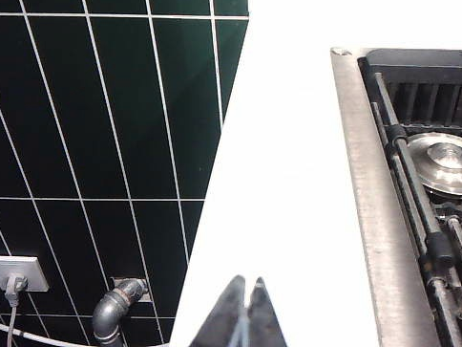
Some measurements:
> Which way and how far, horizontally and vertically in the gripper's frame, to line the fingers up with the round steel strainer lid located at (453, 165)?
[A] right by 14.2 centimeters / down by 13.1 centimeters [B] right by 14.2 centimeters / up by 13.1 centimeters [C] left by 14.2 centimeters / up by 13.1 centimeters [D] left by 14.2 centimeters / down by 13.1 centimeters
A
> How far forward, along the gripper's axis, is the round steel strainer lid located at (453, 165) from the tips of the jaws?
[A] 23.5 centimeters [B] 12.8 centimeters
A
